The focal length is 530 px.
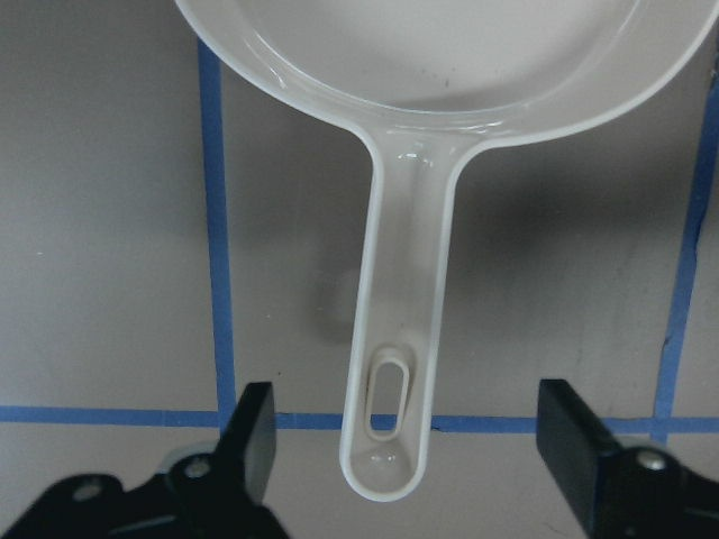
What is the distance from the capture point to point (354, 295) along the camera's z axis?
269 millimetres

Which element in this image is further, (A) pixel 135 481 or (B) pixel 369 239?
(A) pixel 135 481

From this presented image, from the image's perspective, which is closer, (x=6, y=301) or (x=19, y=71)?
(x=19, y=71)

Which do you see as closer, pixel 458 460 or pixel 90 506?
pixel 90 506

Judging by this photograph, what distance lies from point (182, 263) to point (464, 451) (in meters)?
0.182

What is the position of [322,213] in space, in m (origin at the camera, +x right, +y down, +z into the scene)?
(-0.023, -0.027, 0.259)

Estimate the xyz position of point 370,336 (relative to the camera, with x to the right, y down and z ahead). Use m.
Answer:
(0.001, 0.025, 0.193)

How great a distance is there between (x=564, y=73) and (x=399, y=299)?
0.438 feet

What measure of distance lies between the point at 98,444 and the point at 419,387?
199mm

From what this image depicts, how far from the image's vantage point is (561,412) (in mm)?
129

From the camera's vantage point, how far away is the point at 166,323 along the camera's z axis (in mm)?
273

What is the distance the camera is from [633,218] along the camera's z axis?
0.259 meters

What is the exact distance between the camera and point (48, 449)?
0.290 metres

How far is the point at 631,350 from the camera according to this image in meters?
0.276

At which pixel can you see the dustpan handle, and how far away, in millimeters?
(393, 337), 197 millimeters

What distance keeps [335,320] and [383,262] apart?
0.087 m

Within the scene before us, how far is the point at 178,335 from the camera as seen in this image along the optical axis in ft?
0.899

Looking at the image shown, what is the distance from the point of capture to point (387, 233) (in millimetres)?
193
